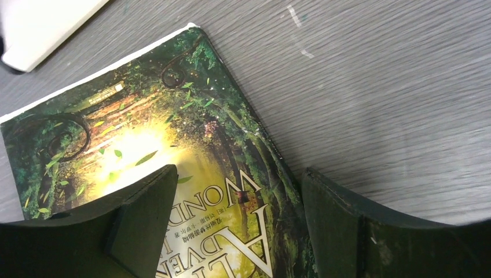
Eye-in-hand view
**can u tell if the book at <157, 112> is left or right of gripper**
left

**Approach-axis distance from fingertips to the book at <157, 112>, please. I need it in inches.**
1.4 inches

